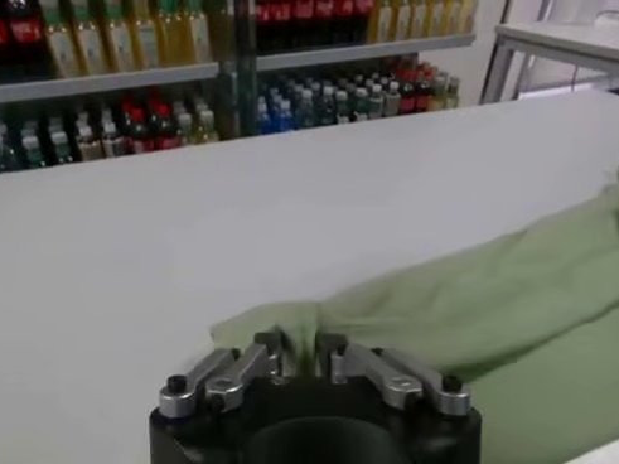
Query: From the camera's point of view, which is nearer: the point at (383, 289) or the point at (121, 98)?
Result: point at (383, 289)
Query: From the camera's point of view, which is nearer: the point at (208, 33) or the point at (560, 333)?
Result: point at (560, 333)
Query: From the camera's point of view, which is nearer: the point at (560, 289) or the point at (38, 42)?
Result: point at (560, 289)
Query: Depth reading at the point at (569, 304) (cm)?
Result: 33.5
